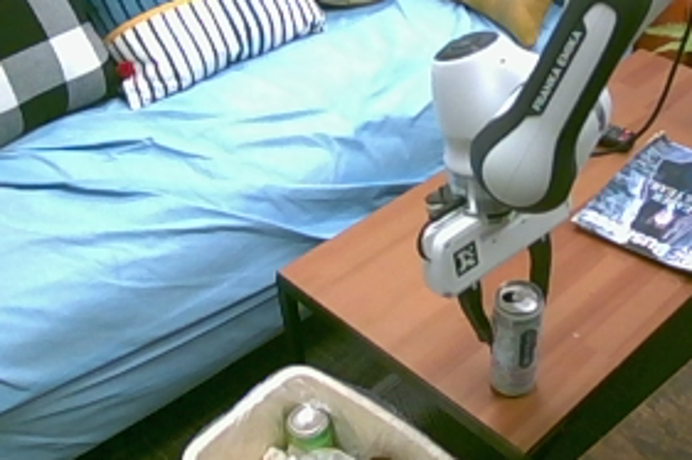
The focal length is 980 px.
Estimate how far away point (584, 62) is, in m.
0.81
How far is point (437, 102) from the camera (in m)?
0.98
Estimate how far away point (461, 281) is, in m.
1.03
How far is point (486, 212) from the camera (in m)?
1.01
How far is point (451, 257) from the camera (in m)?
1.01
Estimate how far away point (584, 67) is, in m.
0.81
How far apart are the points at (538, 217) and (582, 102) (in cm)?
28.4
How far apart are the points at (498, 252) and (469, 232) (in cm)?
5.6
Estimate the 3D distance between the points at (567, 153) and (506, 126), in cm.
5.9
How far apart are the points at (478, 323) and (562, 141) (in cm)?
32.2
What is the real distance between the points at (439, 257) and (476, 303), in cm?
9.4
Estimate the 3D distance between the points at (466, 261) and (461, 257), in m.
0.01
